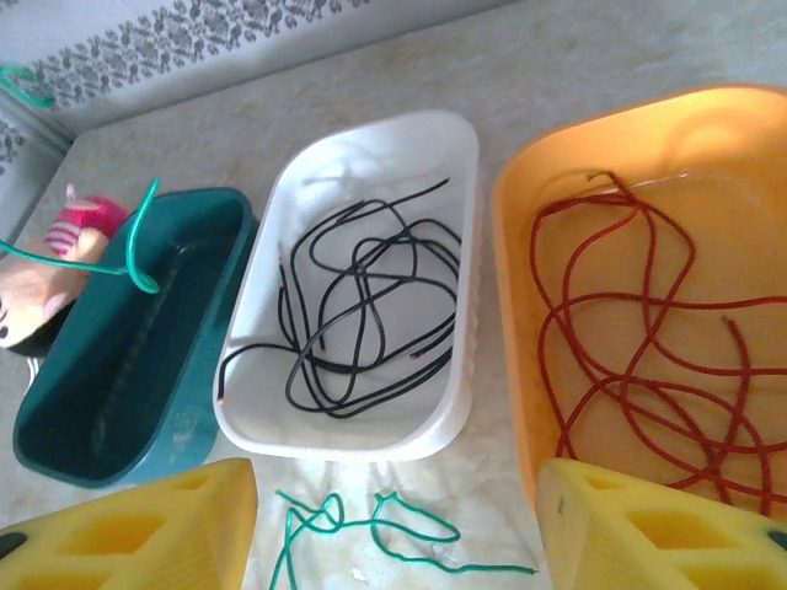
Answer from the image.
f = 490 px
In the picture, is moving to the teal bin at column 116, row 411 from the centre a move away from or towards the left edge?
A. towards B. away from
A.
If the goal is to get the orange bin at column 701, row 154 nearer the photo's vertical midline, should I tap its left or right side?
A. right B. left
A.
